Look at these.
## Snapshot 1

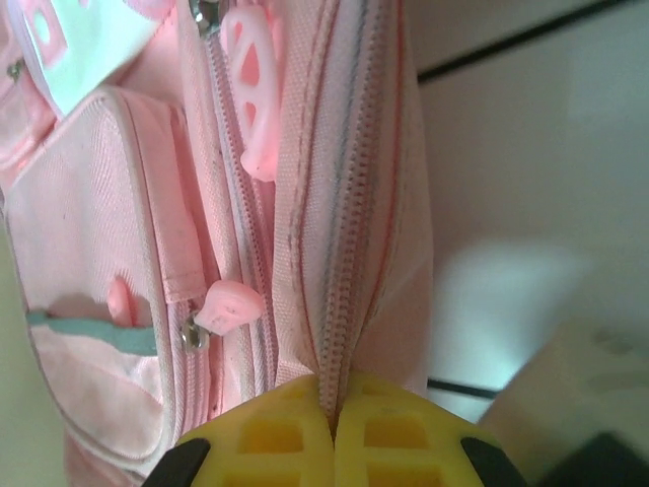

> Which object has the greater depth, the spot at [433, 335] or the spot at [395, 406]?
The spot at [433, 335]
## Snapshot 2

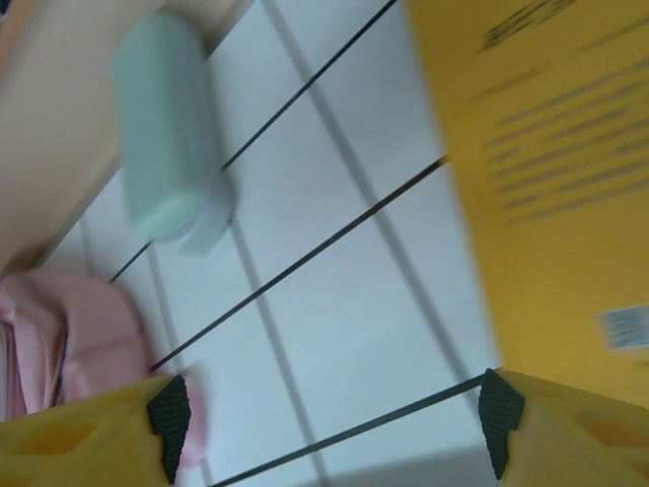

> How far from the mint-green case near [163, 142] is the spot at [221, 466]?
22.2cm
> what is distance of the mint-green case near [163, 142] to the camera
26.8cm
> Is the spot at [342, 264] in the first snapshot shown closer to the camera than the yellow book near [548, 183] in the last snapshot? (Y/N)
Y
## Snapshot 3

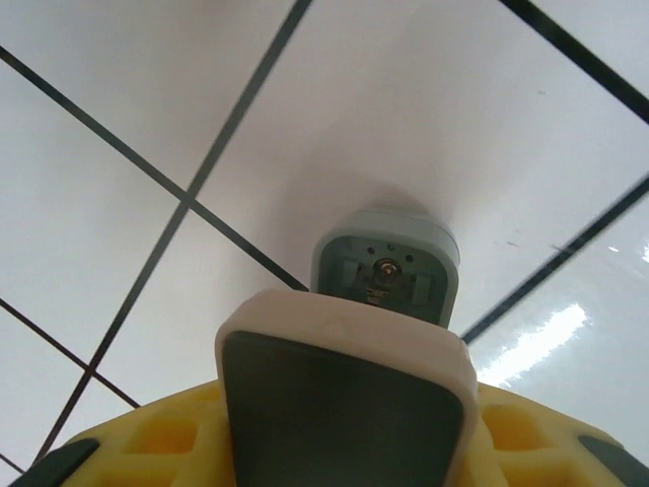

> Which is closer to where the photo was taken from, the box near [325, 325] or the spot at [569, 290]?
The box near [325, 325]
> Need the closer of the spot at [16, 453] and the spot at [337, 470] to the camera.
The spot at [337, 470]
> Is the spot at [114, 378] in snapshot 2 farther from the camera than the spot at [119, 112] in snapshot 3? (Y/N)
Y
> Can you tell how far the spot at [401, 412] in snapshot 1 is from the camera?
7.0cm
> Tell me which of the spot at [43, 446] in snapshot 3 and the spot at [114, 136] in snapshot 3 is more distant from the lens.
The spot at [43, 446] in snapshot 3
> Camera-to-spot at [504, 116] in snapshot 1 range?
10.9cm
